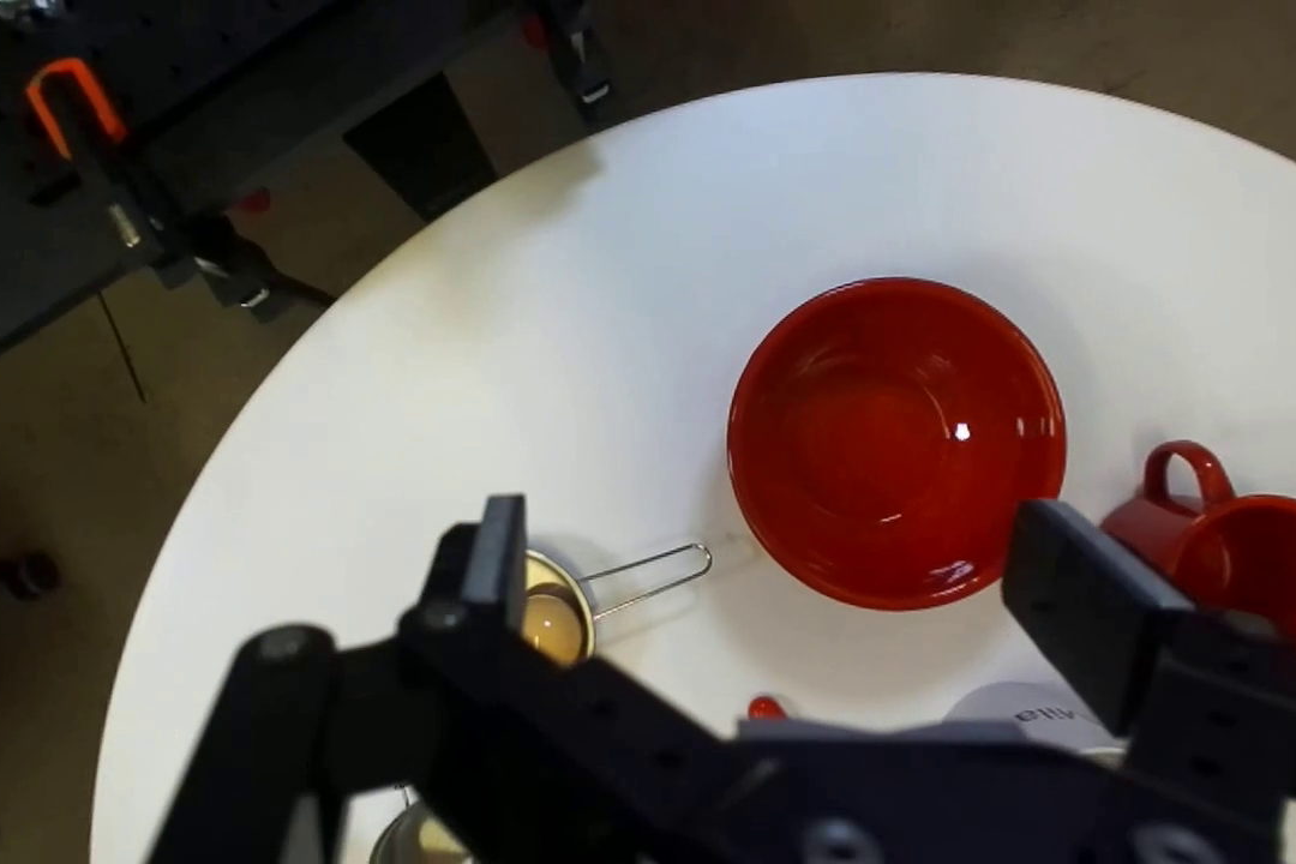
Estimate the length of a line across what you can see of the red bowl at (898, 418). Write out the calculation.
Actual size ≈ 14.8 cm
Edges: (795, 576), (989, 307)
Size in pixels = √((989 - 795)² + (576 - 307)²) = 332 px
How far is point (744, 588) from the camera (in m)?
0.490
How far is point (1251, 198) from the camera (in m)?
0.455
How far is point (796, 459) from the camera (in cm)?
45.9
